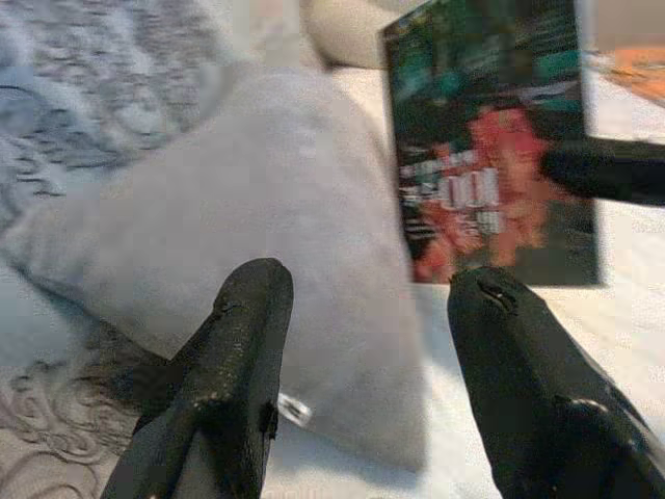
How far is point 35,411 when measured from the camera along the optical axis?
198 millimetres

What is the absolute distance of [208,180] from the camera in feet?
0.813

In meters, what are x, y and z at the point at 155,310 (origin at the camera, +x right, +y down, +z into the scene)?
(-0.091, 0.029, 0.213)

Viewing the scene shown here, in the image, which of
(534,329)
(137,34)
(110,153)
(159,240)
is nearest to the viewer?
(534,329)

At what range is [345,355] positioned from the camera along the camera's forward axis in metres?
0.247

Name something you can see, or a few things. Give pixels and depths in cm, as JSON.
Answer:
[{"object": "book", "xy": [488, 157], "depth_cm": 26.8}, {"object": "grey pillow", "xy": [230, 250], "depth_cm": 22.8}]

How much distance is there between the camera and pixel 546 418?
0.201 ft

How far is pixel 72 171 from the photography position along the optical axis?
9.12 inches

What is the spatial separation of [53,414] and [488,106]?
0.293 metres

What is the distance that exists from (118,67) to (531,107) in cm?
26.8

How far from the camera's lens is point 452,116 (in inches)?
11.24

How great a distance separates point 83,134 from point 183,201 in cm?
7.2

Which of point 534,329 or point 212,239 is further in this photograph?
point 212,239

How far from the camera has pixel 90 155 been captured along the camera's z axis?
24.4 centimetres

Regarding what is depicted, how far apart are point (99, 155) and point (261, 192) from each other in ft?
0.323

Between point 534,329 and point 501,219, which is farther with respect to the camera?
point 501,219

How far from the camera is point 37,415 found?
7.80 inches

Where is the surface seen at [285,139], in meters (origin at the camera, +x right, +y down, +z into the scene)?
(-0.035, -0.077, 0.291)
